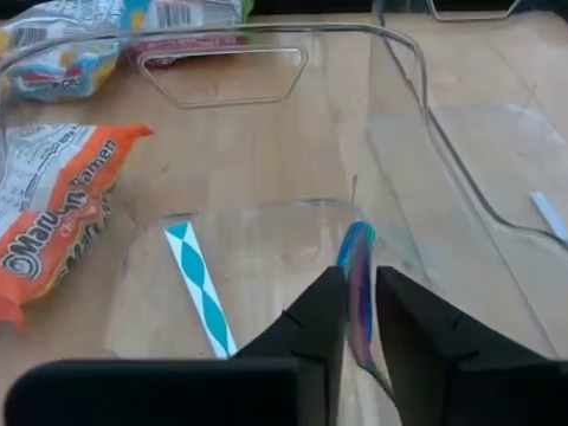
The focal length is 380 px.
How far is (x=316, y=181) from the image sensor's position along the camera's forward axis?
0.26 m

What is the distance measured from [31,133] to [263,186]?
0.442 ft

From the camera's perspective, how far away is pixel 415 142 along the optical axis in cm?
28.4

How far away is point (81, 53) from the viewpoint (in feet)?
1.02

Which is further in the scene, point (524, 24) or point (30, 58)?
point (524, 24)

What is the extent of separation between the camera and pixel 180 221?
24.2 cm

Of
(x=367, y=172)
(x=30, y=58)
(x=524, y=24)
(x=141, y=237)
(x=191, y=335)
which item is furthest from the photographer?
(x=524, y=24)

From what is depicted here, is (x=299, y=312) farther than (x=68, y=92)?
No

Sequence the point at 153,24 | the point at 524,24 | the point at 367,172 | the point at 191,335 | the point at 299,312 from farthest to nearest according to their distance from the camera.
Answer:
the point at 524,24
the point at 153,24
the point at 367,172
the point at 191,335
the point at 299,312

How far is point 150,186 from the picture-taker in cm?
26.4

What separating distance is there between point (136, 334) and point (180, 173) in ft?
0.38

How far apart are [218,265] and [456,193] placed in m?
0.16

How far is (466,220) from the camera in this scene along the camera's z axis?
232 millimetres

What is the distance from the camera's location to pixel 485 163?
266 millimetres

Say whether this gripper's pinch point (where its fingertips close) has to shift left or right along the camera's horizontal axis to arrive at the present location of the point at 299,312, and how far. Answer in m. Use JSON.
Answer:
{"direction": "left", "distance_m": 0.018}

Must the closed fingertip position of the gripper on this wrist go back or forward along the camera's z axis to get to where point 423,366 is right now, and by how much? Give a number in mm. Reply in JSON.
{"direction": "back", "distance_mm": 40}

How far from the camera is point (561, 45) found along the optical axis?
382 millimetres

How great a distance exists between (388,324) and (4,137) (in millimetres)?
238

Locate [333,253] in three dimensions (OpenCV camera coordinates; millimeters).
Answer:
(29, 24, 222)

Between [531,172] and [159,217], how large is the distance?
0.840 feet

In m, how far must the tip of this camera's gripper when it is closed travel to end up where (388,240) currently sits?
0.13

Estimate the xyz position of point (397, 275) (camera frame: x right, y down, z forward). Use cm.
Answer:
(2.9, 1.6, 9.7)

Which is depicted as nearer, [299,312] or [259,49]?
[299,312]

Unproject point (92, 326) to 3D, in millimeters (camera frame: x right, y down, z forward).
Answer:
(-94, 56, 200)

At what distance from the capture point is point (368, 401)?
0.17 m

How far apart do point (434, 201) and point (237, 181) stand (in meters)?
0.13

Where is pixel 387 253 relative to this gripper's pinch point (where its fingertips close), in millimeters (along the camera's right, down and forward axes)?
(39, 4, 112)
